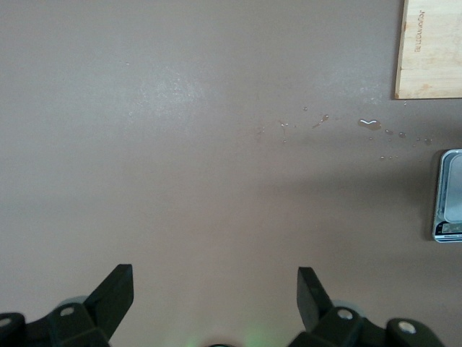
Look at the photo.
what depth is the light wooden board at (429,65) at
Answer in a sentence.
I'd estimate 52.9 centimeters.
